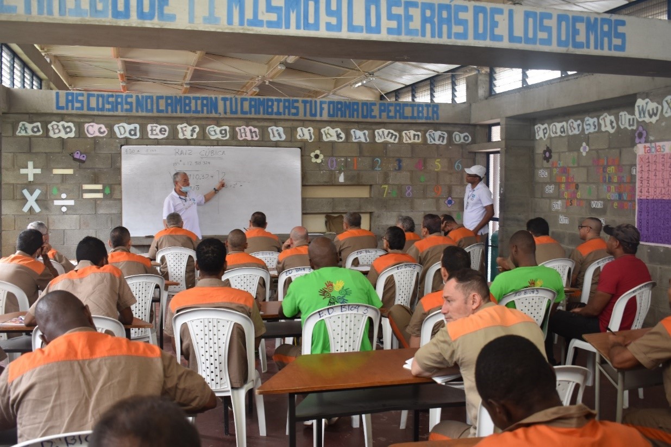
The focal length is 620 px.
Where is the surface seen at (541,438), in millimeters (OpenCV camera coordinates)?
(475, 496, 1440)

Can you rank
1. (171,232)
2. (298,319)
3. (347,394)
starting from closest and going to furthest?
(347,394) < (298,319) < (171,232)

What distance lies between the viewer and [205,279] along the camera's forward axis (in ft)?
11.2

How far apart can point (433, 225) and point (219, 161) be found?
3.78m

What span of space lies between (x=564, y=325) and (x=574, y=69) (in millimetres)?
2505

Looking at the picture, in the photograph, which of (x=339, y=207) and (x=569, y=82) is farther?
(x=339, y=207)

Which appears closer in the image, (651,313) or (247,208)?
(651,313)

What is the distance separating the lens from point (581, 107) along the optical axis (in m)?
7.50

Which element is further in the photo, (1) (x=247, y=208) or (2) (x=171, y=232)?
(1) (x=247, y=208)

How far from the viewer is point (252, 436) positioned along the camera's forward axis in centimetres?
359

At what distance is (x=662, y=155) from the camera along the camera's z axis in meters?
6.12

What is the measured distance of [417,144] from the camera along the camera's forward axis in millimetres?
9562

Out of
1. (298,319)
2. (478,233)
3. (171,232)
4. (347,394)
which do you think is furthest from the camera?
(478,233)

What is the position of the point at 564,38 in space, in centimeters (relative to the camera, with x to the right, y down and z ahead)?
(178, -144, 486)

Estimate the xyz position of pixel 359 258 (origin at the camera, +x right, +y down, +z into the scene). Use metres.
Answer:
(0.24, 0.35, 6.26)

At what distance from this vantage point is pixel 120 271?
3.75 m

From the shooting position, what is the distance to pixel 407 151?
375 inches

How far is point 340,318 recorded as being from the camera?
3336mm

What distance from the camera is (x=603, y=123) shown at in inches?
293

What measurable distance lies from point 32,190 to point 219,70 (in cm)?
397

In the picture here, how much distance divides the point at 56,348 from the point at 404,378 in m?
1.29

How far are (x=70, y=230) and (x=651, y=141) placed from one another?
281 inches

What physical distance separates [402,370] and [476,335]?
433 millimetres
